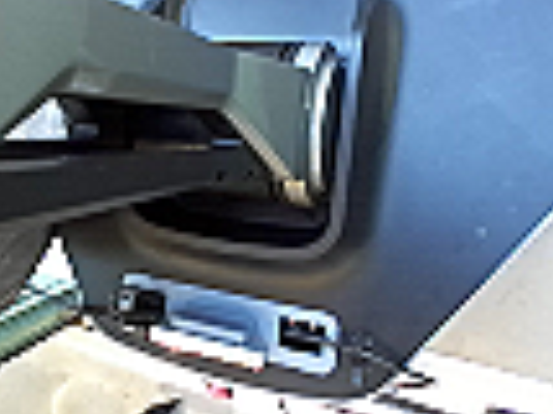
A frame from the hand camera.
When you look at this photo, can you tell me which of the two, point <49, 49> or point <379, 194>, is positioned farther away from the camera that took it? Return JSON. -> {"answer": "point <379, 194>"}
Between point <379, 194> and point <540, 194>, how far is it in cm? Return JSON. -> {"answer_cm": 11.4}
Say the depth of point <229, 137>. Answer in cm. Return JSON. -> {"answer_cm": 27.9}
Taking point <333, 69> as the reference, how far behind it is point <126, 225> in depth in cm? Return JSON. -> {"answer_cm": 14.8}
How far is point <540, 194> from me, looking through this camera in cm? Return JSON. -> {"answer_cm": 34.5}
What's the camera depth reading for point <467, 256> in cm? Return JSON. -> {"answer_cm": 36.3}
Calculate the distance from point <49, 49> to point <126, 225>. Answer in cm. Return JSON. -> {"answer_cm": 36.1}
